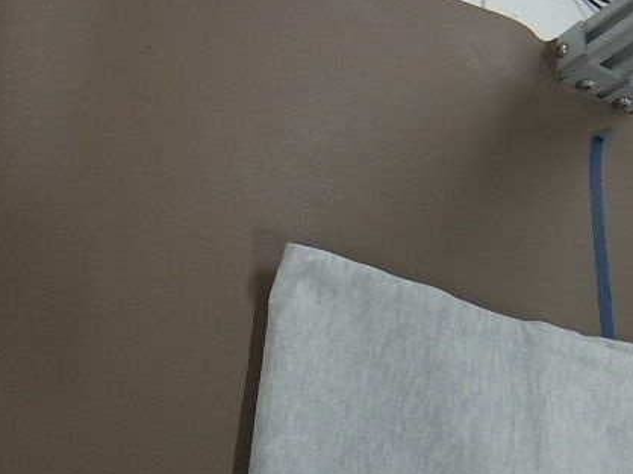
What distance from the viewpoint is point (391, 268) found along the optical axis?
339 mm

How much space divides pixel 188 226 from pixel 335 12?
0.514 ft

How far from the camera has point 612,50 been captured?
1.383 feet

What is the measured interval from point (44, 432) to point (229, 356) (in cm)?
7.7

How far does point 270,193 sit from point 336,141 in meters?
0.051

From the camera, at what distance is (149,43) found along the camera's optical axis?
0.314 meters

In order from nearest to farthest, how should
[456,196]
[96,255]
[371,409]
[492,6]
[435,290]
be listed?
[96,255] → [371,409] → [435,290] → [456,196] → [492,6]

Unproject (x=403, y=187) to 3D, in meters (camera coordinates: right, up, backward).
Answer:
(0.044, 0.025, -0.360)

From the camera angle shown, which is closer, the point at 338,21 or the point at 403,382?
the point at 403,382

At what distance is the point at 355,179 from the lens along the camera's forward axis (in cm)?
34.6

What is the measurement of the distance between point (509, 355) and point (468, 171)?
9.9 centimetres

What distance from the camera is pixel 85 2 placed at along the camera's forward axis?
30.6cm

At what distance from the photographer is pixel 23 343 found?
24.6 centimetres

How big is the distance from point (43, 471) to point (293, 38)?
0.234 metres

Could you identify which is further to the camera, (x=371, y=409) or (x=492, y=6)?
(x=492, y=6)

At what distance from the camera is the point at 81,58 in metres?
0.295

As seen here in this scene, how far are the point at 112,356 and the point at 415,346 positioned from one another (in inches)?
5.40

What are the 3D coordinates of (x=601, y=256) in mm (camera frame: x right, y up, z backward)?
(161, -11, -413)

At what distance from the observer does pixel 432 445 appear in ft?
1.026

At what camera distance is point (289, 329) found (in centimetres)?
29.1

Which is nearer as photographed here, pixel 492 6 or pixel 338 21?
pixel 338 21

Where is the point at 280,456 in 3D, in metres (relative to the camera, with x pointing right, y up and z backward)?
(-0.014, -0.085, -0.271)

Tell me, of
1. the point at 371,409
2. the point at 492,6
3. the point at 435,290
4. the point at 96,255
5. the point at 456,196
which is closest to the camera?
the point at 96,255
